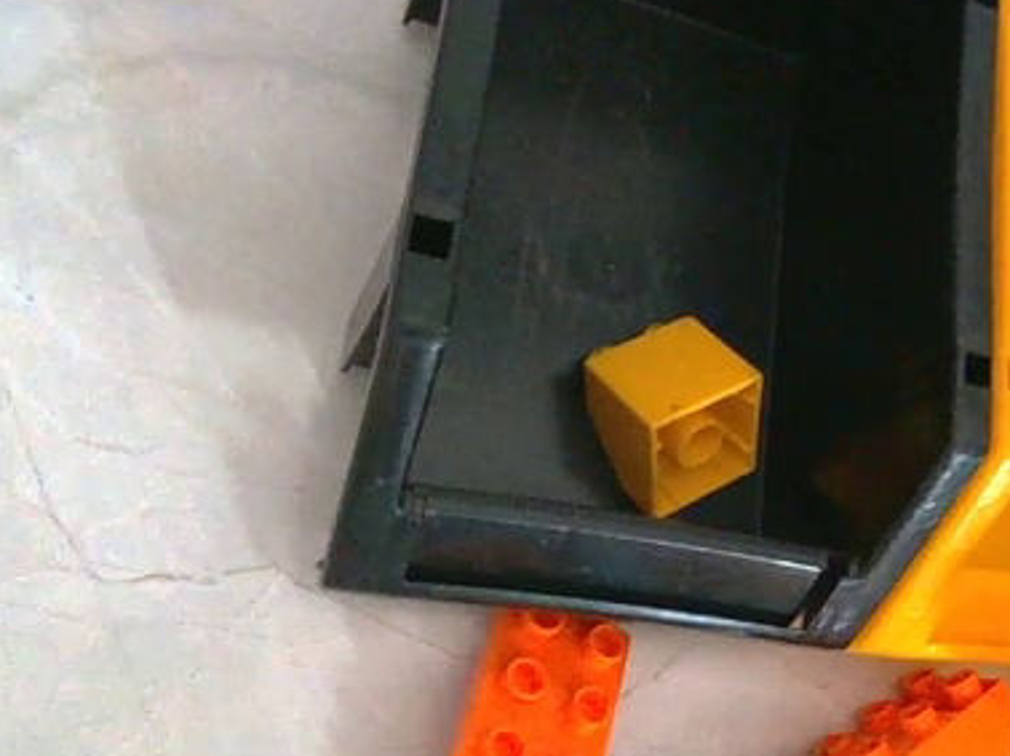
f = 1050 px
Who is nearer to the camera, the black container seen at column 712, row 4 or the yellow lego seen at column 669, row 394? Reply in plain English.
That's the yellow lego.
Planning a pinch grasp: is the yellow lego seen at column 669, row 394 narrower than the 20 millimetres finger gap? (Y/N)
N
